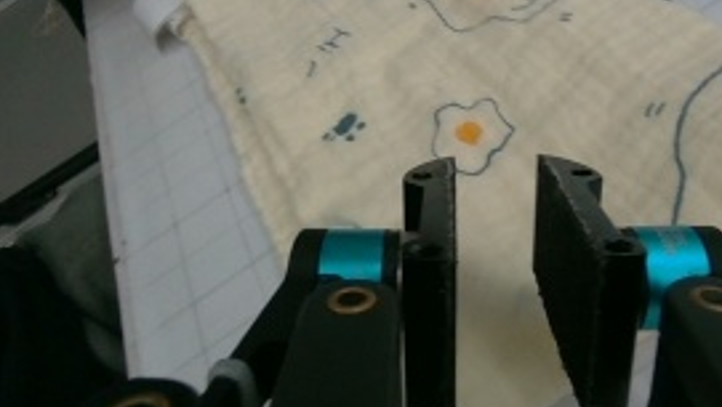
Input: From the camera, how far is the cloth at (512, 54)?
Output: It's roughly 19.3 cm from the lens.
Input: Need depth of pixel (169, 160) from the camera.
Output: Close to 25.1 cm.
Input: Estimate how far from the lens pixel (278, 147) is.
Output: Maybe 22.3 cm.
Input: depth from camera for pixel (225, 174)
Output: Estimated at 23.0 cm.
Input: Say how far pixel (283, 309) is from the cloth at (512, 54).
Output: About 14.5 cm, straight-line.
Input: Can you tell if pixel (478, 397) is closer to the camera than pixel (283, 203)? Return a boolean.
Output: true
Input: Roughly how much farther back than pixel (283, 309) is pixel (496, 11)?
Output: 12.9 cm more distance.
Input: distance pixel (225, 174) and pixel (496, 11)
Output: Just about 12.0 cm.
